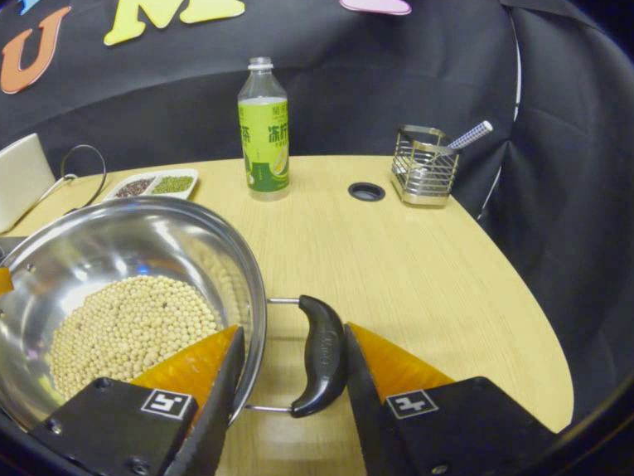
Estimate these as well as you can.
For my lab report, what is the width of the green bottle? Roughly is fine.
My estimate is 58 millimetres.
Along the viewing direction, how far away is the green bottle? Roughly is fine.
Looks like 278 millimetres.
